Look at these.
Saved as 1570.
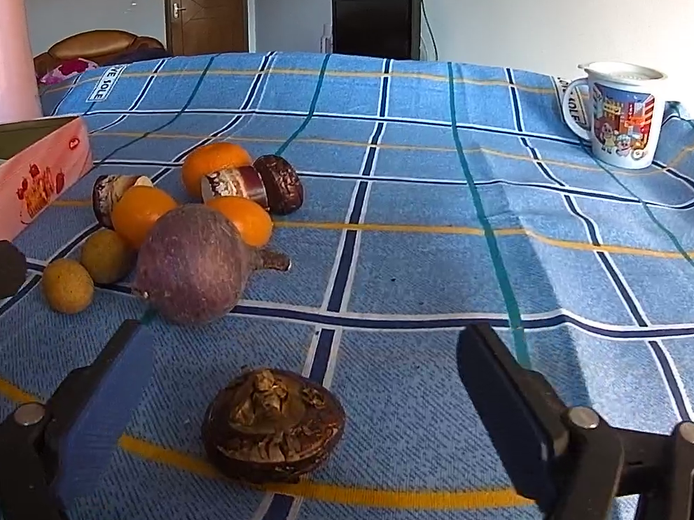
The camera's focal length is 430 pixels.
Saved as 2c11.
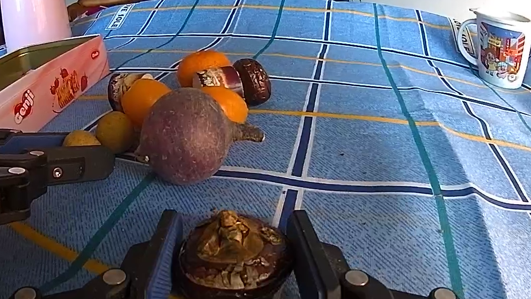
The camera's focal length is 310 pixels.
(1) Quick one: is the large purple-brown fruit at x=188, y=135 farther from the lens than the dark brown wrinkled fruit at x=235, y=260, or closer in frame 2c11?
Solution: Farther.
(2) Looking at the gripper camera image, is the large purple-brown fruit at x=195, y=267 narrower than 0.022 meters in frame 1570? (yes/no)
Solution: No.
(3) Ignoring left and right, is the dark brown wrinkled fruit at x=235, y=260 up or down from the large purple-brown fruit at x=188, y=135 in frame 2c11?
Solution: Down.
